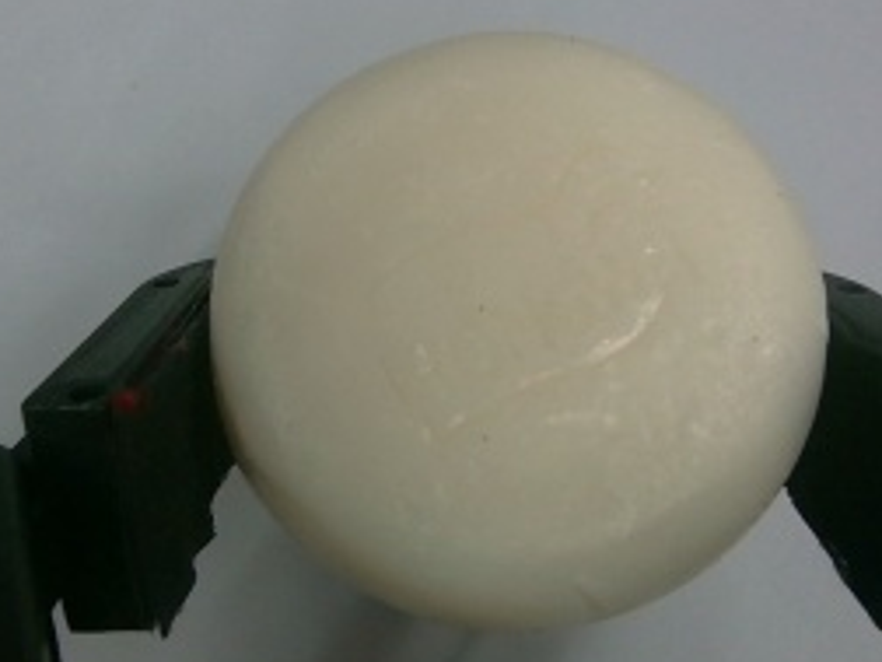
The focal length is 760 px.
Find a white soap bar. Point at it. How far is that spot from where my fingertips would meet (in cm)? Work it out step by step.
Where the fingertips would meet: pixel (496, 331), depth ≈ 11.2 cm
White soap bar: pixel (516, 299), depth ≈ 7.3 cm
Forward = object depth - fingertip depth = 7.3 - 11.2 = -3.9 cm
Right of the fingertips ≈ -0.2 cm
Down from the fingertips ≈ -0.5 cm
Total distance = sqrt(forward^2 + right^2 + down^2) = sqrt((-3.9)^2 + (-0.2)^2 + (-0.5)^2) = 3.9 cm
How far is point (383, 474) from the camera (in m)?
0.07
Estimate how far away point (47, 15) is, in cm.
17.1
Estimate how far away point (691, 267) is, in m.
0.07
